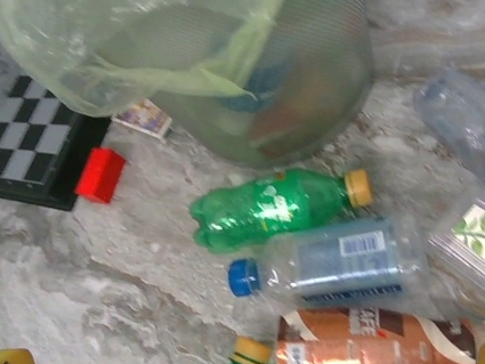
Quick check: the red block at (98, 180) wider than 2 cm?
(A) Yes (B) No
A
How far from the chessboard at (38, 142) is the white-labelled bottle at (362, 260)?
(A) 72 cm (B) 27 cm (C) 44 cm
C
In terms of depth, which comes first from the camera: the white-labelled bottle at (362, 260) or the red block at (98, 180)?
(A) the red block (B) the white-labelled bottle
B
How long is it, the red block at (98, 180)?
(A) 2 cm (B) 6 cm (C) 3 cm (D) 12 cm
B
